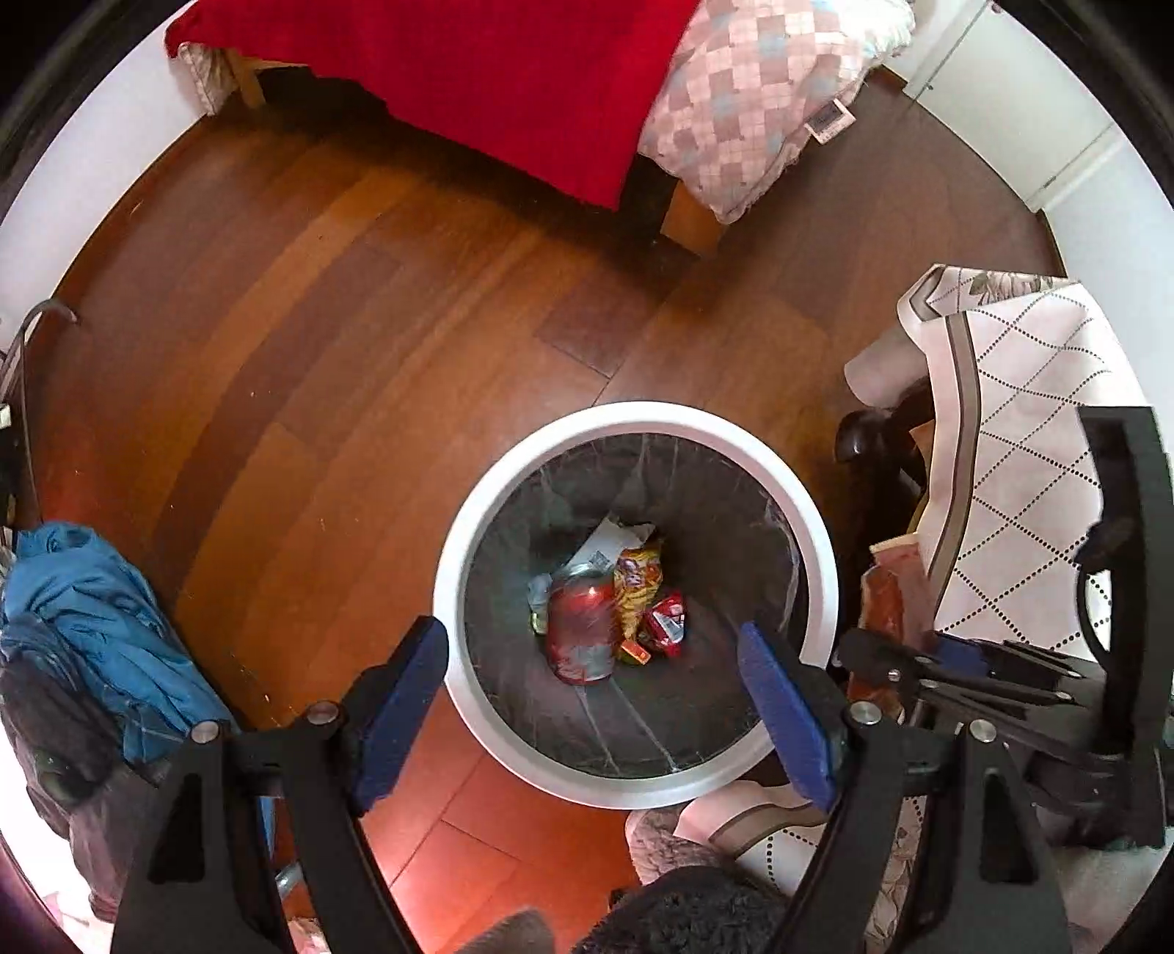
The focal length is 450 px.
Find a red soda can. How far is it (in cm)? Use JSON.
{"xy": [580, 614], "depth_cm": 39.1}
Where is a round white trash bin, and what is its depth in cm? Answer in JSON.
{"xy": [588, 425], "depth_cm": 25.4}
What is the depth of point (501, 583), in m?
0.33
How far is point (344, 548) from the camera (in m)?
0.48
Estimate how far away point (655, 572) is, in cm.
43.4
